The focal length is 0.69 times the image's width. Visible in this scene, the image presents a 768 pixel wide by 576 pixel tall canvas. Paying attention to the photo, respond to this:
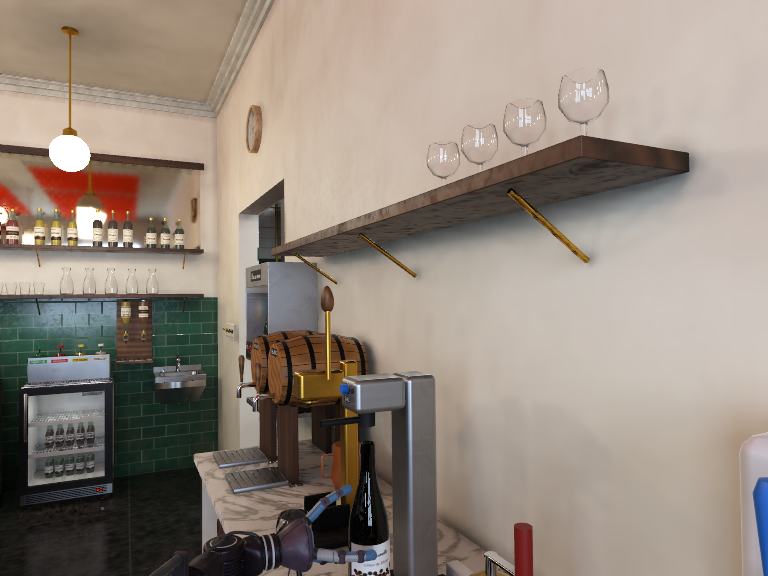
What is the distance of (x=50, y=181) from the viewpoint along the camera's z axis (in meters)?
4.446

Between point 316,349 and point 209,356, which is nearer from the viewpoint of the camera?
point 316,349

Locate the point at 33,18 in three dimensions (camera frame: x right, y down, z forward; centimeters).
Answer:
(-222.5, -171.1, 342.4)

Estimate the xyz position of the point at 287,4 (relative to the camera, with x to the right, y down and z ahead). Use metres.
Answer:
(-0.508, -1.491, 2.837)

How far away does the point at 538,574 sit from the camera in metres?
1.114

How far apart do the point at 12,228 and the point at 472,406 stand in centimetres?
430.6

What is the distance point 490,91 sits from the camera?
1259mm

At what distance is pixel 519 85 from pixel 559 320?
516 millimetres

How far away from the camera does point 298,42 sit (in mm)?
2657

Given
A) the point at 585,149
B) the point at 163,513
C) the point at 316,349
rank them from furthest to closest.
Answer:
the point at 163,513
the point at 316,349
the point at 585,149

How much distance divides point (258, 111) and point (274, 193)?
53.8 cm

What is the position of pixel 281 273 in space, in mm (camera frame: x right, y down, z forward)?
(-443, -63, 2330)

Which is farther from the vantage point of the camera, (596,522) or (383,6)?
(383,6)

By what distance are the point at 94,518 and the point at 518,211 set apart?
3862mm

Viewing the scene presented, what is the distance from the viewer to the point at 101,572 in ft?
9.788

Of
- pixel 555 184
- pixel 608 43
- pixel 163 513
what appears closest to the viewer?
pixel 555 184

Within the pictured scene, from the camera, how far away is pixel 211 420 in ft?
16.243

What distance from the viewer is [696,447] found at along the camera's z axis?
80.5 cm

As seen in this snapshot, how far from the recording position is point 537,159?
79.6 centimetres

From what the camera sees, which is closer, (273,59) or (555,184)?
(555,184)

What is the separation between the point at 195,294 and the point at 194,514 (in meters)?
1.814

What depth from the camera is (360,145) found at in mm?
1957

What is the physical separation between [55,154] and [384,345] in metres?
2.882
